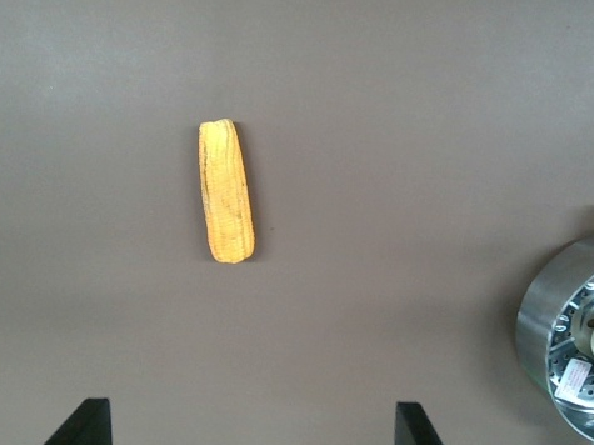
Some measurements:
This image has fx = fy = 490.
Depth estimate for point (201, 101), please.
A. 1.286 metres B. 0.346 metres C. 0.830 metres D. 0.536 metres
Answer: D
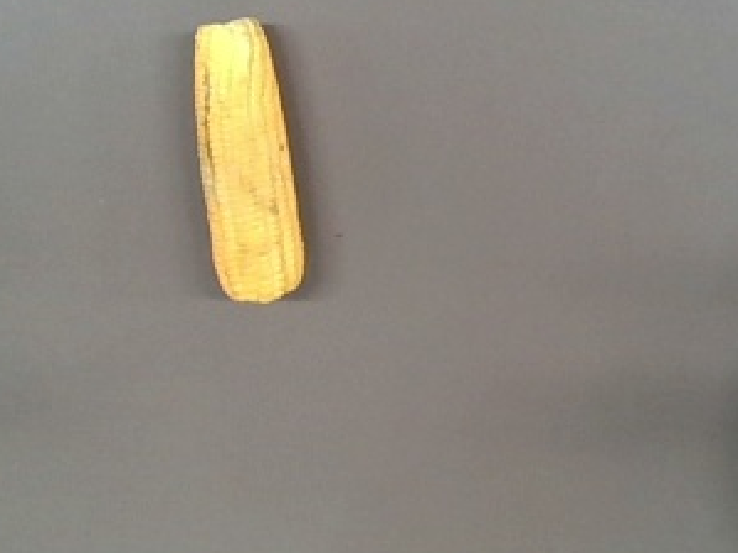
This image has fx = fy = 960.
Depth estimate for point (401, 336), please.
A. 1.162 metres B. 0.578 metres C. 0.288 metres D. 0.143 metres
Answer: B
